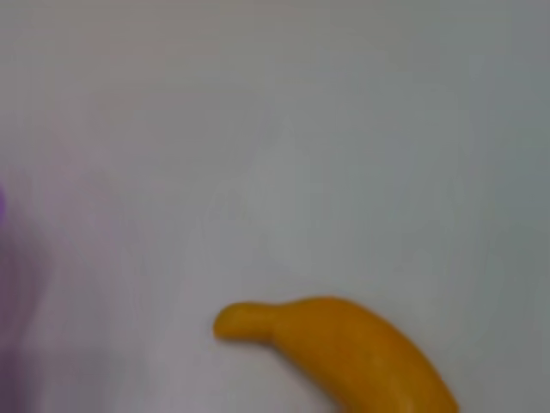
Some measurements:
Given the surface at (160, 238) and the surface at (310, 106), return the one farther from the camera. -> surface at (310, 106)
The surface at (58, 104) and the surface at (444, 259): distance (mm)? A rough figure will do. Leave out the unit. -> 226
Compute the depth of the surface at (58, 104) in camera coordinates. Answer in mm. A rough figure will do. Leave out the unit. -> 296
Compared with the surface at (444, 259), is the surface at (364, 101) closer to the camera? -> No.
I want to know how far the surface at (27, 340) is from the camera. Answer in mm. A rough figure will do. Leave out the unit. -> 226
camera to the surface at (235, 44) distance pls
Answer in mm. A rough figure will do. Leave out the unit. -> 333
What's the 3D distance the surface at (160, 238) to the surface at (310, 106) (mm)? A rough figure will do. Leave out the unit. -> 119
Can you estimate how far the surface at (364, 101) is from the surface at (235, 44) (mm)? A rough figure will do. Leave out the unit. -> 91
